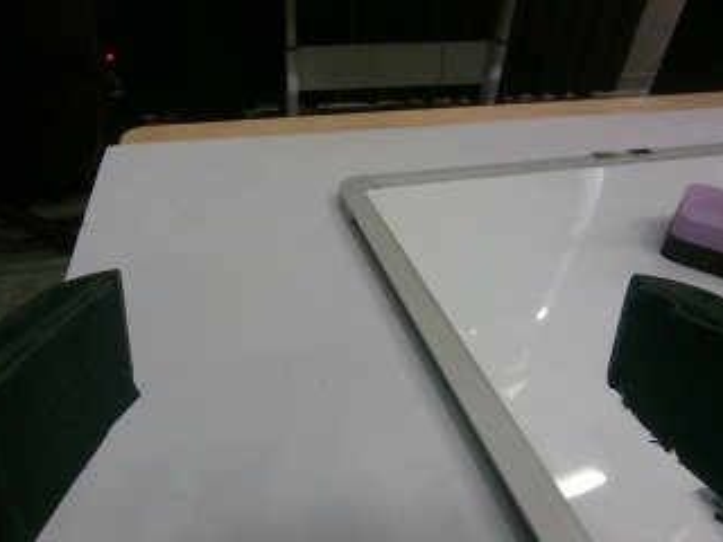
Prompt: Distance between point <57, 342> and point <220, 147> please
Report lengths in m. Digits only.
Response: 0.364

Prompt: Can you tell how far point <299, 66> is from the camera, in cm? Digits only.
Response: 167.2

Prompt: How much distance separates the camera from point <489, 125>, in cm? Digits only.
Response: 46.5

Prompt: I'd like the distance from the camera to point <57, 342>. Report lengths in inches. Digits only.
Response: 2.6

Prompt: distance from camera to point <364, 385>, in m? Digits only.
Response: 0.213

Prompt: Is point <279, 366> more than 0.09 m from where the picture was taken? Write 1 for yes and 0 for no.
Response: 1

